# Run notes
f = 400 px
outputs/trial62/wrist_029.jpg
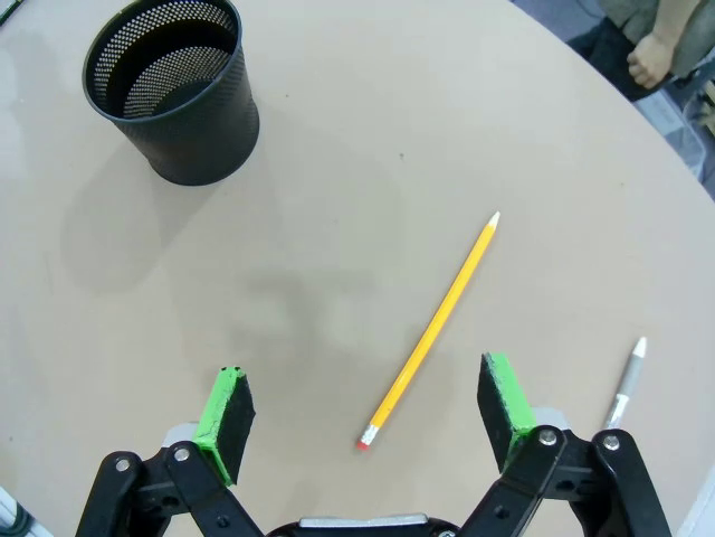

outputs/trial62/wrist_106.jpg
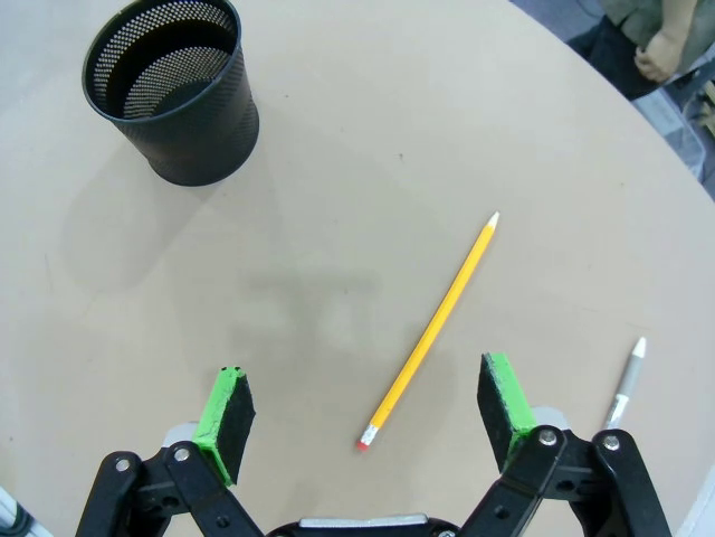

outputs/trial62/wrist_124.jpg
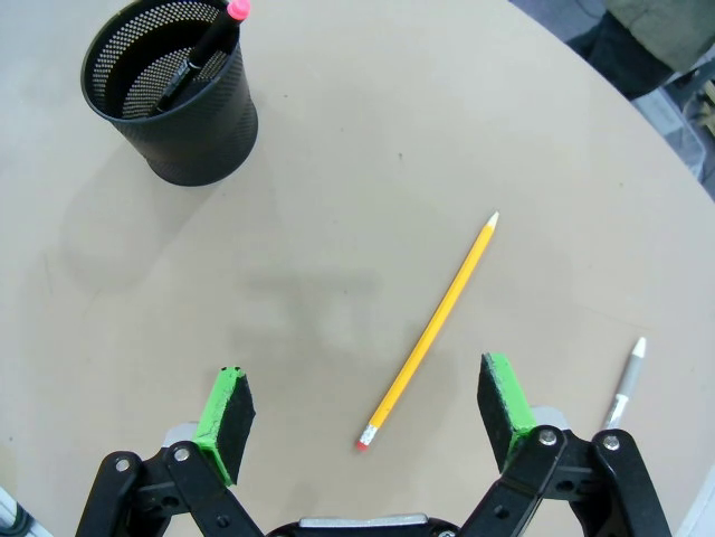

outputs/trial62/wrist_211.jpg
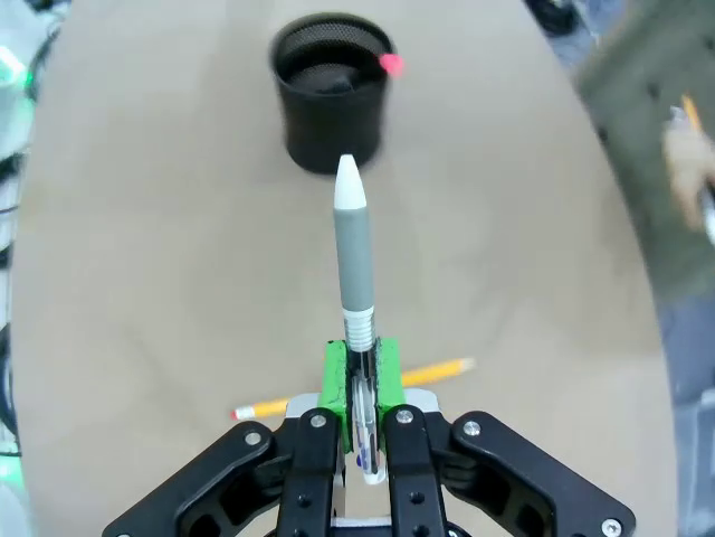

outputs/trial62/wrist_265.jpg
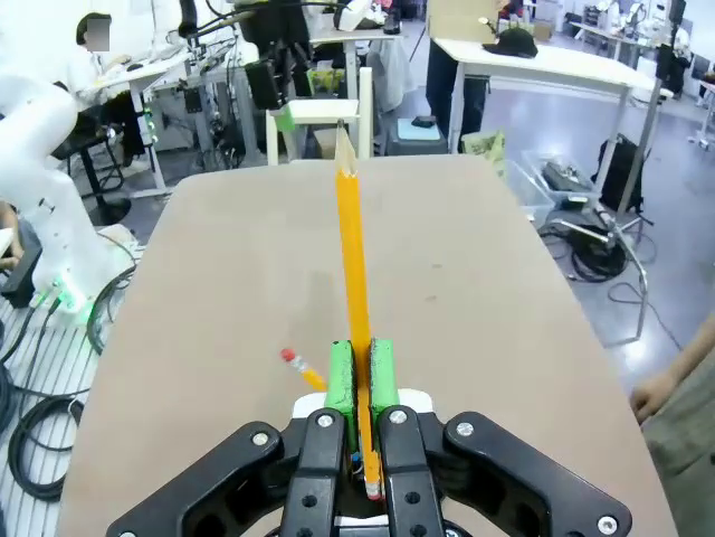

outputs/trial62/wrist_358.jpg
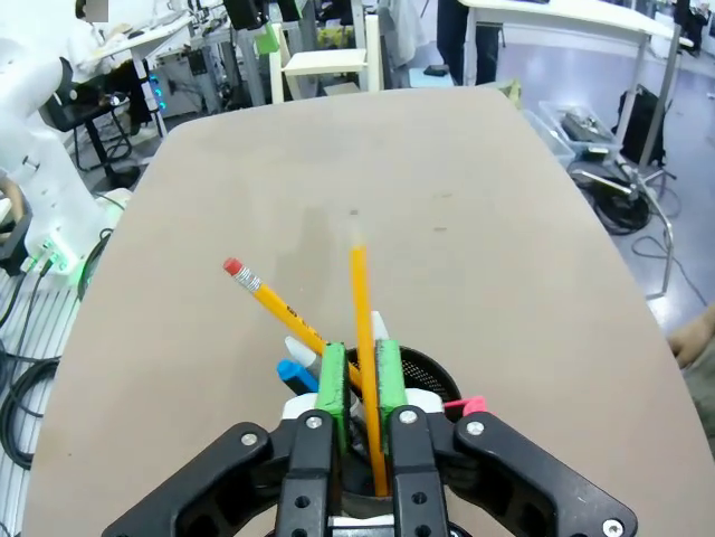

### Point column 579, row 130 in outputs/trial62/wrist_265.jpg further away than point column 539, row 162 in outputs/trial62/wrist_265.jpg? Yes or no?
yes

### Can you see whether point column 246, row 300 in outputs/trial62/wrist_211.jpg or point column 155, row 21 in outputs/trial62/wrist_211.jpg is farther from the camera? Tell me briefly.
Probably point column 155, row 21 in outputs/trial62/wrist_211.jpg.

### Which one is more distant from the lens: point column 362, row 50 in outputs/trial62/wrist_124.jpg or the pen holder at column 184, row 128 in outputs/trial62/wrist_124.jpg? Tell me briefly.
That's point column 362, row 50 in outputs/trial62/wrist_124.jpg.

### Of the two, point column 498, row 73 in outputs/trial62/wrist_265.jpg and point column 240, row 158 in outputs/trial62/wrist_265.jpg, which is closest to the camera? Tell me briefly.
That's point column 498, row 73 in outputs/trial62/wrist_265.jpg.

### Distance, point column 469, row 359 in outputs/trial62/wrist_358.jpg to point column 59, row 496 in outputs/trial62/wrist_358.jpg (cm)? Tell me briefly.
That's roughly 36.8 cm.

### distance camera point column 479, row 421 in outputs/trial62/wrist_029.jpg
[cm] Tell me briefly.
Roughly 25.4 cm.

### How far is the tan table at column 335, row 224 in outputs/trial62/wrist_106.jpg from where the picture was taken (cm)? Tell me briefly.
Somewhere near 25.1 cm.

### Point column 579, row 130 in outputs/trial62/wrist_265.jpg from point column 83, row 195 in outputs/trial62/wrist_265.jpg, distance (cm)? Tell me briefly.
That's roughly 401.5 cm.

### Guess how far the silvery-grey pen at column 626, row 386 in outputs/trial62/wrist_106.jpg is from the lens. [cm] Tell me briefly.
Close to 26.6 cm.

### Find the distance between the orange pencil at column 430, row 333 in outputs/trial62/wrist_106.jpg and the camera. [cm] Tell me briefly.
Roughly 24.9 cm from the viewpoint.

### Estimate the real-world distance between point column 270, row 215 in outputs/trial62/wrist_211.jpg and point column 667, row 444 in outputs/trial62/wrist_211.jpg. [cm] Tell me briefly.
I get 41.3 cm.

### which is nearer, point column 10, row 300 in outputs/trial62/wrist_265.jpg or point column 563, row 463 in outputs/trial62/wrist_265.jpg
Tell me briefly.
Point column 563, row 463 in outputs/trial62/wrist_265.jpg is closer.

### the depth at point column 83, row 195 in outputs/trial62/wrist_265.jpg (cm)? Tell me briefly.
It's about 237.4 cm away.

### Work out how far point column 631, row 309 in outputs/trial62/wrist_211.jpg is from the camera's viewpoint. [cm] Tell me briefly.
Somewhere near 30.5 cm.

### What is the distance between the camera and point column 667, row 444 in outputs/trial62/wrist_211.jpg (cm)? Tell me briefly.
It's roughly 27.6 cm from the lens.

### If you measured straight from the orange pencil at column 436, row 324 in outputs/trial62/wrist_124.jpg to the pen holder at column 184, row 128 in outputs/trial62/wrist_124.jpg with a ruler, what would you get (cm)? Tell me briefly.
18.2 cm or so.

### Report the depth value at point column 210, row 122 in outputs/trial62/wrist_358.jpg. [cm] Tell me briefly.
64.0 cm.

